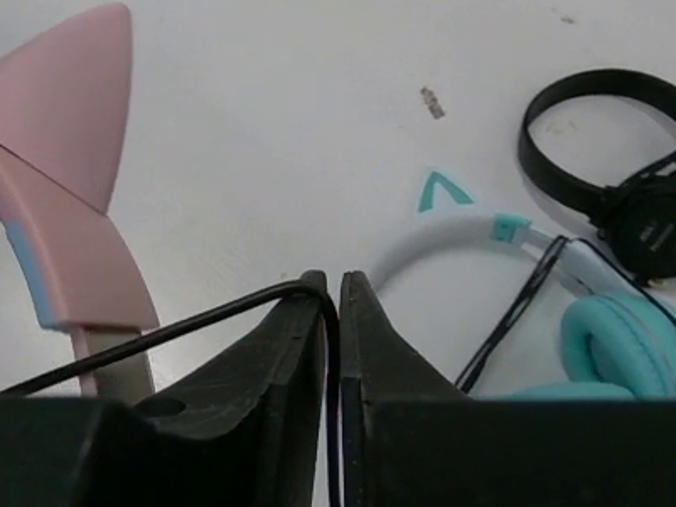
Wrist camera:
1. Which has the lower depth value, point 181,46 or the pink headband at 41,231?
Of point 181,46 and the pink headband at 41,231, nearest the camera position is the pink headband at 41,231.
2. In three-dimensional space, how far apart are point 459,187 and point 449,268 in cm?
Between point 459,187 and point 449,268, the distance is 5.6 cm.
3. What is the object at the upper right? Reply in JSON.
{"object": "black headphones"}
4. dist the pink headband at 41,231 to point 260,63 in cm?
A string stretched from the pink headband at 41,231 to point 260,63 would measure 41.3 cm.
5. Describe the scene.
Several headphones lie on a scuffed white surface, including a black pair and a white and teal pair. A pink piece with a pointed ear shape is on the left. The dark jaws of a gripper reach in from the bottom, with a black cable across them.
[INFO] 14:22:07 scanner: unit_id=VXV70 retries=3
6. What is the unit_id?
The unit_id is VXV70.
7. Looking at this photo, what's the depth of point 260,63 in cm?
Point 260,63 appears at a camera distance of 51.0 cm.
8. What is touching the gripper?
A thin black cable appears to run over the tips of the gripper's jaws.
